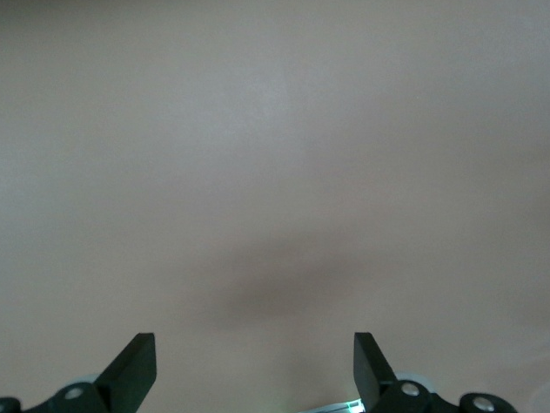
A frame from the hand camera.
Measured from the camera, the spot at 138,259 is 627 millimeters away.
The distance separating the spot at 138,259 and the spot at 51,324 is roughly 216 millimeters.
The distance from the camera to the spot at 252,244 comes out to 628 millimeters.
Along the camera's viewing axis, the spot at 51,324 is 640 millimeters out.
